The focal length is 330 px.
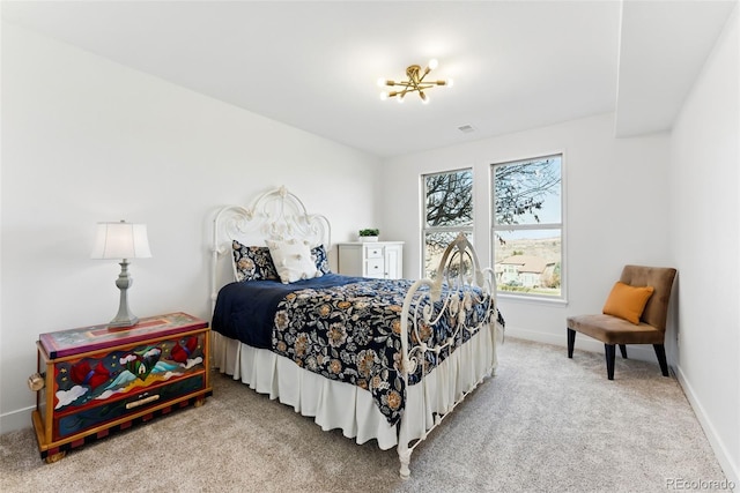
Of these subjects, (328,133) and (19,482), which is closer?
(19,482)

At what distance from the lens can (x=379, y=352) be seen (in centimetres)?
166

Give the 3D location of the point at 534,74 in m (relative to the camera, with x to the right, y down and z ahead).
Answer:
(1.30, -1.36, 2.58)

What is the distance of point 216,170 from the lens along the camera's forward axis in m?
3.05

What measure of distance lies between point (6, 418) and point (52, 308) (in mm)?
664

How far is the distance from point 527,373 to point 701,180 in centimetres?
185

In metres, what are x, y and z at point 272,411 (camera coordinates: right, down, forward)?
(-0.66, 1.12, 2.21)

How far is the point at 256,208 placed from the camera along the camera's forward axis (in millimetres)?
3355

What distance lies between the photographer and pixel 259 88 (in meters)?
2.85

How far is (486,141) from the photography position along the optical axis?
4129mm

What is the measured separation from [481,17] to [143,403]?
3.10 metres

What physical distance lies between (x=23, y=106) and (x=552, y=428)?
3.85m

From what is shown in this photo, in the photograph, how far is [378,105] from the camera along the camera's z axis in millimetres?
3191

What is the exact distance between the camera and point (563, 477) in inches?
62.1

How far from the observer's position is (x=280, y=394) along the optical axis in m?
2.28

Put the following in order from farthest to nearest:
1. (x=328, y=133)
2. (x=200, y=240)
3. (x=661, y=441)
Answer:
(x=328, y=133), (x=200, y=240), (x=661, y=441)

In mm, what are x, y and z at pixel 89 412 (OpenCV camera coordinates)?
(-1559, 926, 1817)

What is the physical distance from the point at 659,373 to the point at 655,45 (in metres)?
2.57

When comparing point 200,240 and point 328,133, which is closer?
point 200,240

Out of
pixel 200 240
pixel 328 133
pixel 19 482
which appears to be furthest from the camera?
pixel 328 133

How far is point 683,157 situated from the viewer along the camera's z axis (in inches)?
100.0

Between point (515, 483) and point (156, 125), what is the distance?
3.40 metres
